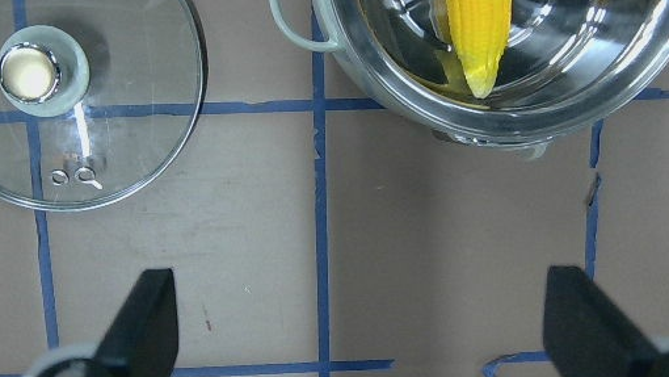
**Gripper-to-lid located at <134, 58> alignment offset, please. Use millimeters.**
The offset is 168 mm to the left and 28 mm up.

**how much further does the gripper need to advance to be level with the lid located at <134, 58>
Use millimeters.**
355 mm in the pointing direction.

